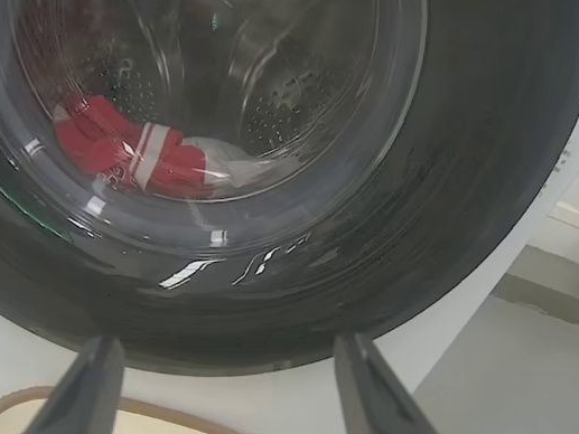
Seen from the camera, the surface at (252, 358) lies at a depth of 43 centimetres.
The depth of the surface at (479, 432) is 94 centimetres.
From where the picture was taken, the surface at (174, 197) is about 49 centimetres away.
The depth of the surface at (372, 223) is 40 centimetres.
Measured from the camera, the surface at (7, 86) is 40 centimetres away.
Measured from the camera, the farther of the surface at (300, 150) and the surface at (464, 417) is the surface at (464, 417).
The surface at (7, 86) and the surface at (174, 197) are 16 centimetres apart.
